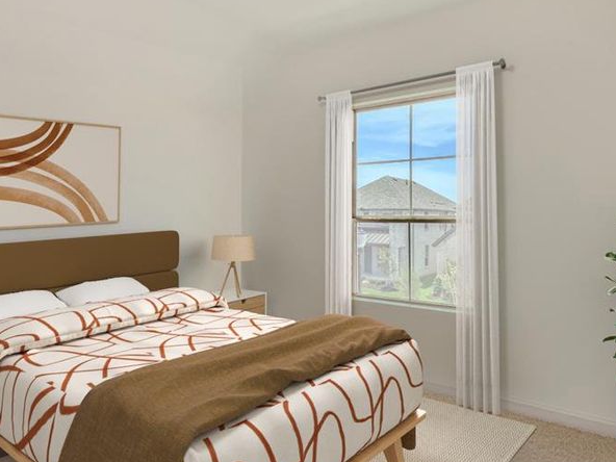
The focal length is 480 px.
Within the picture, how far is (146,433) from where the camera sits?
1556 millimetres

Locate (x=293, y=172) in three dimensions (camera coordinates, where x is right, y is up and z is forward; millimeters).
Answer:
(-126, 535, 4373)

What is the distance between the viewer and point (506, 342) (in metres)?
3.24

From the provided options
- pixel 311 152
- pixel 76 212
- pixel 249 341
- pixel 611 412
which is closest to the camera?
pixel 249 341

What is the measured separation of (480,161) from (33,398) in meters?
2.83

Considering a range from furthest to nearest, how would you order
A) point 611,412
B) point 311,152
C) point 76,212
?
point 311,152 > point 76,212 > point 611,412

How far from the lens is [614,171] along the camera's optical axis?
9.31 feet

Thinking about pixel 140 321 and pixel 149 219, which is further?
pixel 149 219

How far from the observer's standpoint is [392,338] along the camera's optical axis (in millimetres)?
2485

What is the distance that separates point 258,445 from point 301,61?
3.49 m

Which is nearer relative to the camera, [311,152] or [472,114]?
[472,114]

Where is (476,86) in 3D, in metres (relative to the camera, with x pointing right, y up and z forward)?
(1.14, 0.98, 3.23)

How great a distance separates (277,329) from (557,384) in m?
1.84

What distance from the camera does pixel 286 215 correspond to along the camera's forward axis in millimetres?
4452

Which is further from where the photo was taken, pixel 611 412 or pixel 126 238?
pixel 126 238

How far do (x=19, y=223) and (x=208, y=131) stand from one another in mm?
1778

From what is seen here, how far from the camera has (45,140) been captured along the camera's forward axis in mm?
3265

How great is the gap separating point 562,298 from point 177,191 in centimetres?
303

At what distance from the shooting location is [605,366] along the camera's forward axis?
291 centimetres

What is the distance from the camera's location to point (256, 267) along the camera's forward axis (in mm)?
4695

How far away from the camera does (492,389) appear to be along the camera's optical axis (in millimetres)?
3201

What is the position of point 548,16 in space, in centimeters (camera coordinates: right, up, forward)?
(154, 138, 304)

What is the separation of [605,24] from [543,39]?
0.34 m
